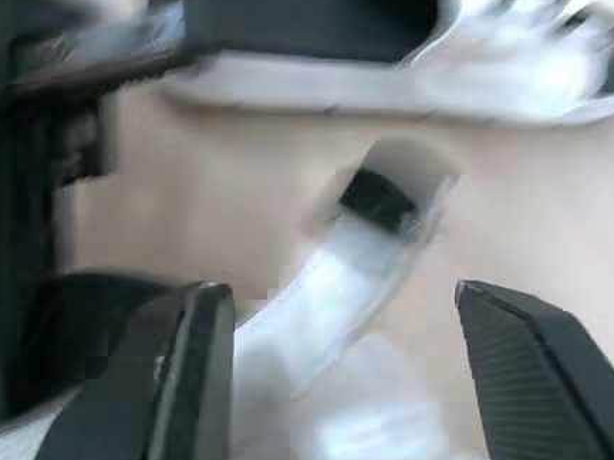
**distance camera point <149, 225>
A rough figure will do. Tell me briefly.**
In this image, the depth of point <149, 225> is roughly 19 centimetres.

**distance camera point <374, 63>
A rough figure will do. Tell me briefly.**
In this image, the depth of point <374, 63> is roughly 24 centimetres.

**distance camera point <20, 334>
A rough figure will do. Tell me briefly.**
In this image, the depth of point <20, 334> is roughly 12 centimetres.

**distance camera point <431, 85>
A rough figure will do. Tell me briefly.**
In this image, the depth of point <431, 85> is roughly 26 centimetres.

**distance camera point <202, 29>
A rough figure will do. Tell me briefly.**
In this image, the depth of point <202, 29> is roughly 11 centimetres.

